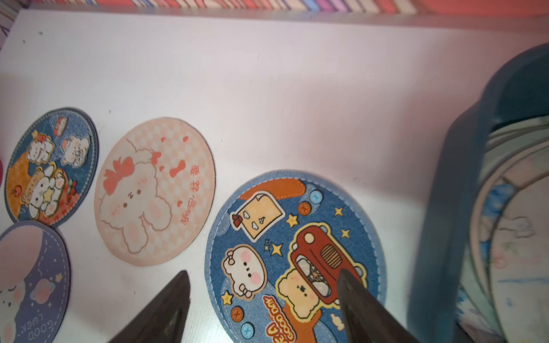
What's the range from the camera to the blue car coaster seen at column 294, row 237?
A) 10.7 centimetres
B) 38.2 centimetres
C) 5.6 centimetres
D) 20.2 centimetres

D)

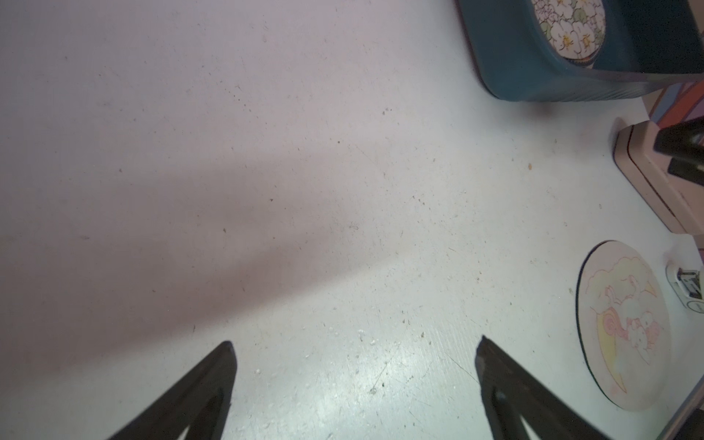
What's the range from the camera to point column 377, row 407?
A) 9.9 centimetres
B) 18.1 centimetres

B)

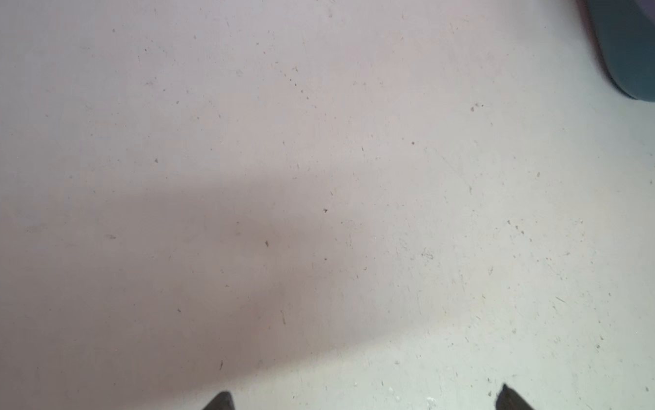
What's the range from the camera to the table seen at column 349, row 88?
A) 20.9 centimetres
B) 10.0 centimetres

A)

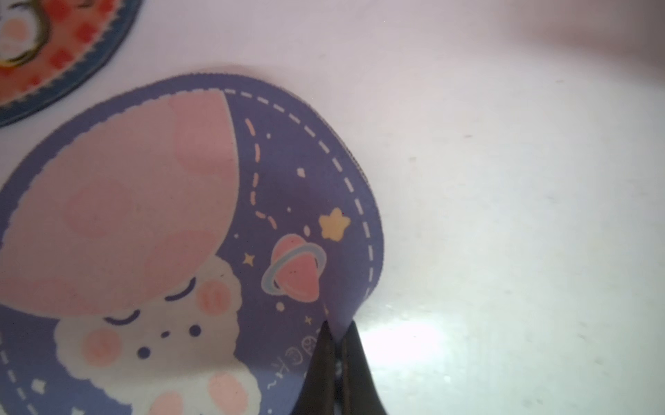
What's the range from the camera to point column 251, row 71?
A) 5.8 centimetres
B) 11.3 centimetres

B)

